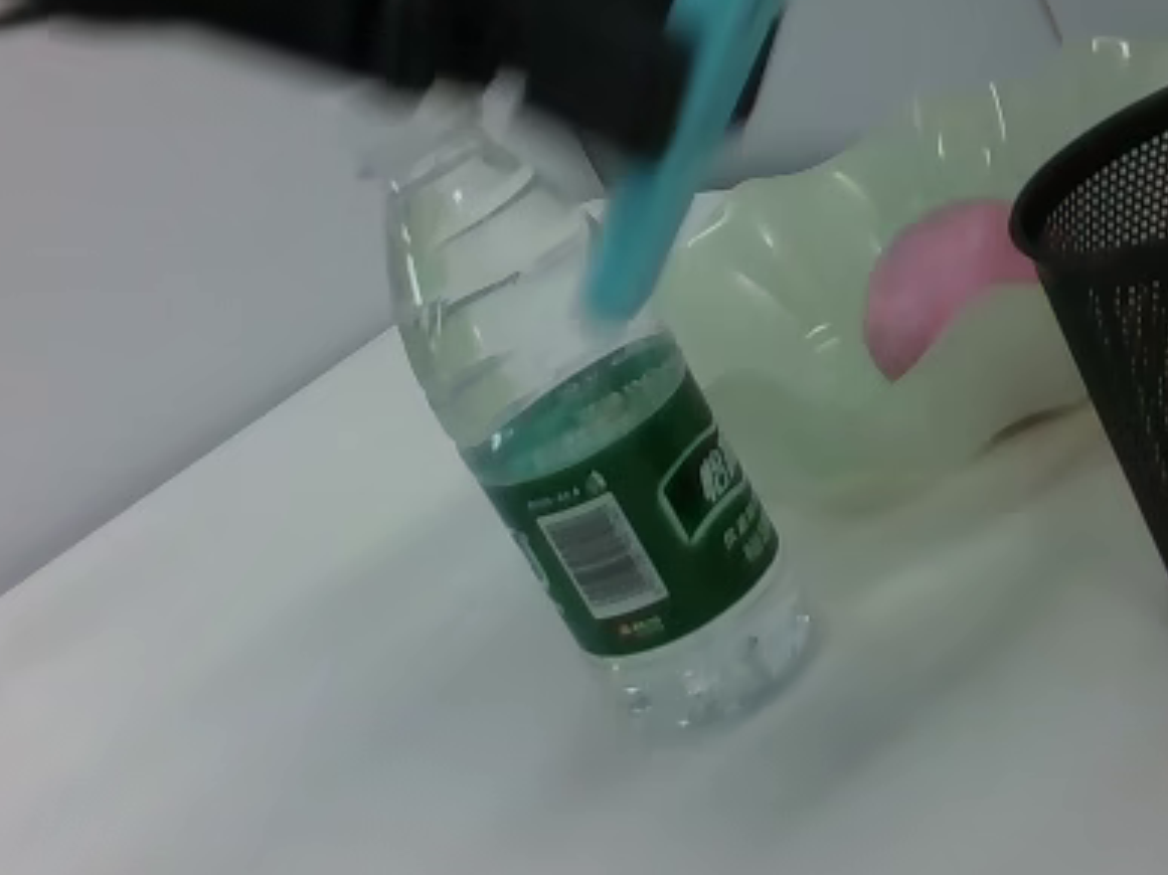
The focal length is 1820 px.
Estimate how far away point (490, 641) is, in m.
0.570
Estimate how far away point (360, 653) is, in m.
0.610
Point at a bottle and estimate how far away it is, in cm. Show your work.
Location: (580, 420)
Opposite edges: (410, 146), (757, 705)
Apparent size = sqrt((757 - 410)^2 + (705 - 146)^2) = 658 px
Physical size: about 16.2 cm
Depth = focal length * physical size / apparent size = 1820 * 16.2 / 658 = 44.8 cm
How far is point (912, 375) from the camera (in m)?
0.474
